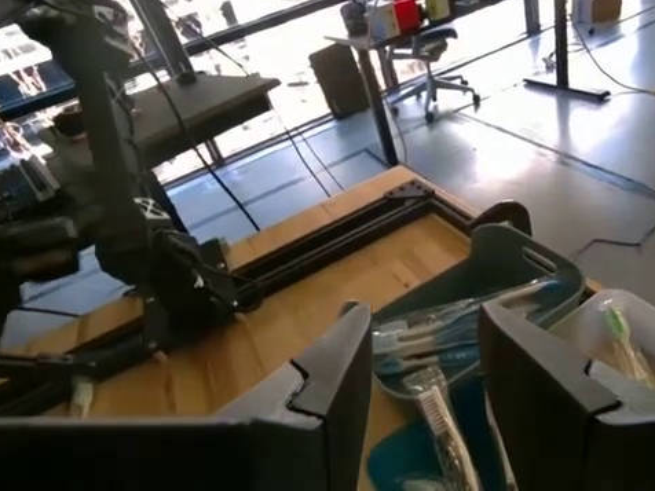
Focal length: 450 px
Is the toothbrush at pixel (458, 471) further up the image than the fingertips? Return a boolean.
false
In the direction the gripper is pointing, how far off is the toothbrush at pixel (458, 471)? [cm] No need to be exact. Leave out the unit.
12
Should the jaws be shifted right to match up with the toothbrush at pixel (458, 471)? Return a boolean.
true
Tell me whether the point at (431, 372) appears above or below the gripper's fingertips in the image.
below
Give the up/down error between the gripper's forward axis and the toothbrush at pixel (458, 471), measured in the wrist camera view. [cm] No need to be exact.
down by 19
